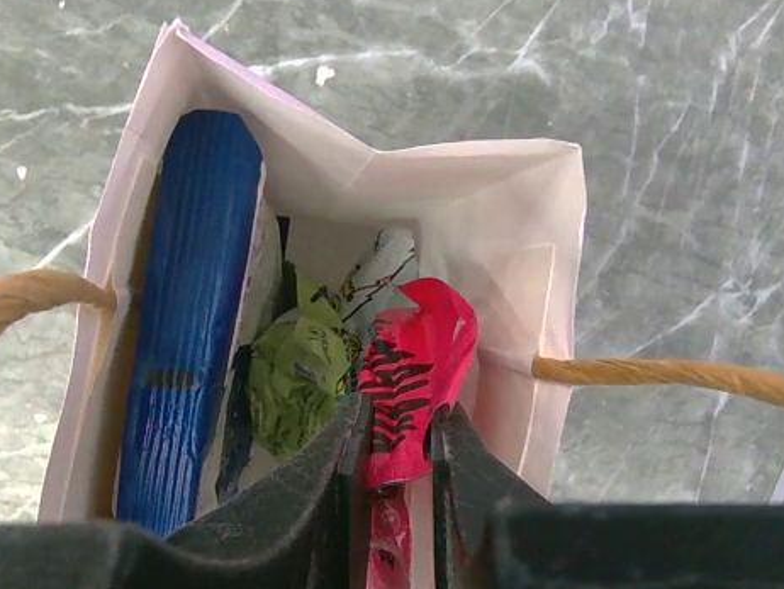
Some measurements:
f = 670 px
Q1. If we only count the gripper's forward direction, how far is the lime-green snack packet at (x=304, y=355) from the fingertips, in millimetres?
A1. 66mm from the fingertips.

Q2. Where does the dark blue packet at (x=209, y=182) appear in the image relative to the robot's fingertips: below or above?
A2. The dark blue packet at (x=209, y=182) appears above the robot's fingertips in the image.

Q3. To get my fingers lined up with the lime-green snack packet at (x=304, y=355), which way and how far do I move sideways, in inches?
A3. Maybe 1.7in to the left.

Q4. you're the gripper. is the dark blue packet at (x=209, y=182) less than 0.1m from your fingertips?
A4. Yes

